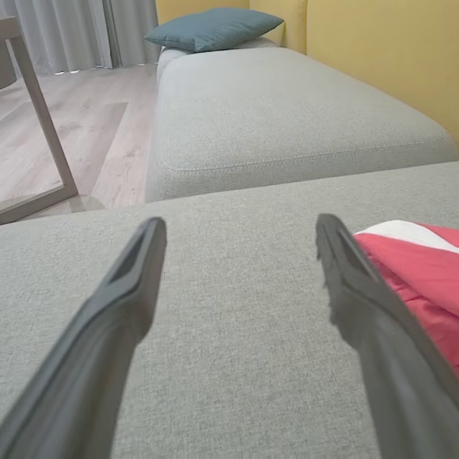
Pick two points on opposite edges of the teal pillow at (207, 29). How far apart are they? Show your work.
True size ≈ 64.5 cm
Endpoints: (146, 39), (282, 19)
Size in pixels = √((282 − 146)² + (39 − 19)²) = 137 px
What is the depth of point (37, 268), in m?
0.354
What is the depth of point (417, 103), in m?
0.842
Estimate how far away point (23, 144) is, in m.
1.796
